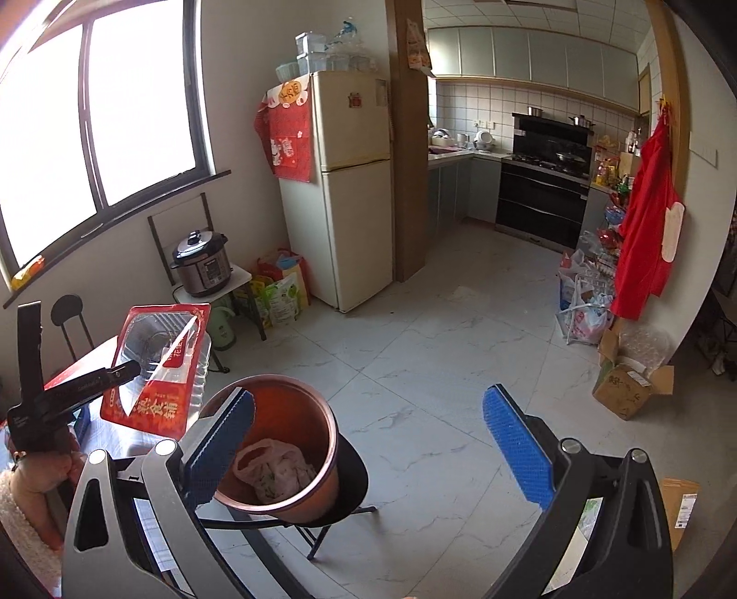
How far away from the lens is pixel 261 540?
0.708 meters

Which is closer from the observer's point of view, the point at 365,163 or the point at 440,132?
the point at 365,163

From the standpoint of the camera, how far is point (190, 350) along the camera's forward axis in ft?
0.750

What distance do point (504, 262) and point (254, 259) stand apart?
76.28 inches

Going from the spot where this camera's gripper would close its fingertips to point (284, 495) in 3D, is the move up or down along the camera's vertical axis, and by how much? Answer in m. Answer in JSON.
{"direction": "down", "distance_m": 0.319}

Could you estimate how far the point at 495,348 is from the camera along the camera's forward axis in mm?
1433

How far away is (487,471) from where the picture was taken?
90.7 centimetres

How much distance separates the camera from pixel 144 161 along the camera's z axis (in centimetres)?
106.0

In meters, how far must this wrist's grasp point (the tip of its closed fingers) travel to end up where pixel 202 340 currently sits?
0.190

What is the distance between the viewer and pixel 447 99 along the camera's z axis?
2.661 metres

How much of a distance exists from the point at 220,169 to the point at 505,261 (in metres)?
2.222

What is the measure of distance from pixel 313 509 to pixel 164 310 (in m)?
0.417

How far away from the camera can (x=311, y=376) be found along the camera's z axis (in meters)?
1.367

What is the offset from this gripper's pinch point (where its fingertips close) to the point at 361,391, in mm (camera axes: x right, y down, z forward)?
(-24, 358, 1158)

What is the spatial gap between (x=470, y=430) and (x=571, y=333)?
94.6cm

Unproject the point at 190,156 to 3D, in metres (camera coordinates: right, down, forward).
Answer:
(-1.060, -0.903, 1.280)

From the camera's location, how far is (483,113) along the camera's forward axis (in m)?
2.495

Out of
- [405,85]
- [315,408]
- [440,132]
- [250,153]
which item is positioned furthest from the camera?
[440,132]

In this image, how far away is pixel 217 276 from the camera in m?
1.200

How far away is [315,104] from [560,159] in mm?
2349

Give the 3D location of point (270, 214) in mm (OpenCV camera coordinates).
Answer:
(-625, -600, 1692)

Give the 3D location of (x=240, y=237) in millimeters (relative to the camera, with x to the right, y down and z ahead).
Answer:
(-783, -431, 1603)

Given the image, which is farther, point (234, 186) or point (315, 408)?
point (234, 186)

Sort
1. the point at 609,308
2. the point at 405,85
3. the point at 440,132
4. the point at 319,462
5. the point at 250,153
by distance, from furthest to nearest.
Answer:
the point at 440,132 > the point at 250,153 > the point at 405,85 > the point at 609,308 > the point at 319,462

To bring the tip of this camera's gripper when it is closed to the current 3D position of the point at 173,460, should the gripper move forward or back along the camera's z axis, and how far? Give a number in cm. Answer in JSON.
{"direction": "back", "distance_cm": 6.9}

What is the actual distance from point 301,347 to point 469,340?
932 mm
